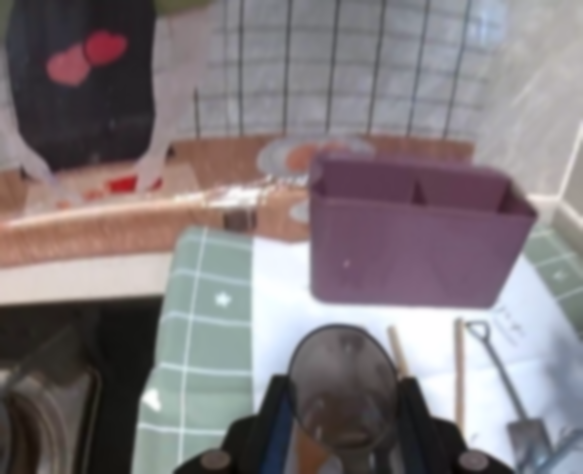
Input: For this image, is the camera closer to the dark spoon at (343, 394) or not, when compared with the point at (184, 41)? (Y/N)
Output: Y
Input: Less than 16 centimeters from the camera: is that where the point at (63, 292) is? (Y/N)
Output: N
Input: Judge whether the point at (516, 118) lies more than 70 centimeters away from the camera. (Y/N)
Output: N
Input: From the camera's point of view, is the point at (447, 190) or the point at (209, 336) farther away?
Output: The point at (447, 190)
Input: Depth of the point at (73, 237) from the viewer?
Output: Roughly 38.1 centimeters
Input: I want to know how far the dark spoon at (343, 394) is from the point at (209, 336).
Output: Roughly 19.9 centimeters
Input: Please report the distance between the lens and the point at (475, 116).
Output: Roughly 35.7 centimeters
